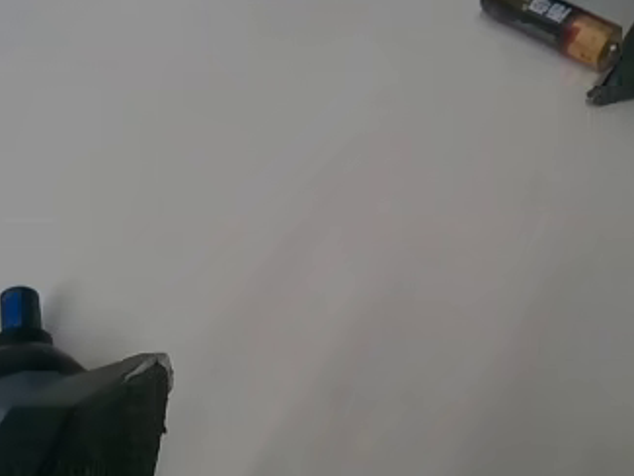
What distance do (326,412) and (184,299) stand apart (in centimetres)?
5.5

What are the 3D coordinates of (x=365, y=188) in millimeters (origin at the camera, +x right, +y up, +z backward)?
(14, 14, -225)

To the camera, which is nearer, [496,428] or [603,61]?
[496,428]

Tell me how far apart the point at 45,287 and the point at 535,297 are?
140 millimetres

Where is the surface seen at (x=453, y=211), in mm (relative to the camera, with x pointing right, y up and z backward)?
(38, 7, -213)

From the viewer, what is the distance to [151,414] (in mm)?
97

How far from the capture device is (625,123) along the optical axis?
0.217m

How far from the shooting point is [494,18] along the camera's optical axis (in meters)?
0.250

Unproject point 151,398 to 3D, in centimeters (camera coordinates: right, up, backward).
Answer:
(-2.1, -2.0, -9.7)

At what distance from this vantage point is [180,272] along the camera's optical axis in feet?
0.730

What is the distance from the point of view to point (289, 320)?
205 mm

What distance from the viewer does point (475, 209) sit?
0.212 m

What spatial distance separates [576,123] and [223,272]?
0.109 m

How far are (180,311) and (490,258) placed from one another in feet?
0.280

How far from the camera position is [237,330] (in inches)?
8.13

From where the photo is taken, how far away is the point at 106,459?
0.262 feet

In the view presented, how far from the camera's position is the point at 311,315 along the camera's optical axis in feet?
0.669

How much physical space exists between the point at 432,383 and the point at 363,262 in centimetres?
4.1

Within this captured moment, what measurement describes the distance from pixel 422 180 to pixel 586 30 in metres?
0.067

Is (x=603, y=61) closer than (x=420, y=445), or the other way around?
(x=420, y=445)
